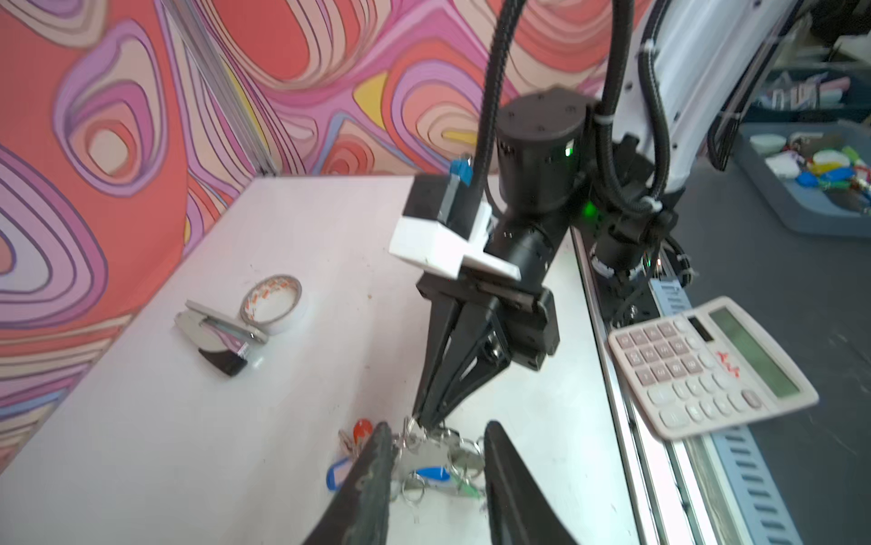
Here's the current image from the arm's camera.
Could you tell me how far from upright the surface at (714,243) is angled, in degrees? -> approximately 90 degrees
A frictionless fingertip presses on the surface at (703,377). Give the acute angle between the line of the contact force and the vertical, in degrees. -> approximately 9 degrees
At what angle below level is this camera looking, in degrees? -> approximately 48 degrees
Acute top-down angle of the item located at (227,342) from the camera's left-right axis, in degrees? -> approximately 23 degrees
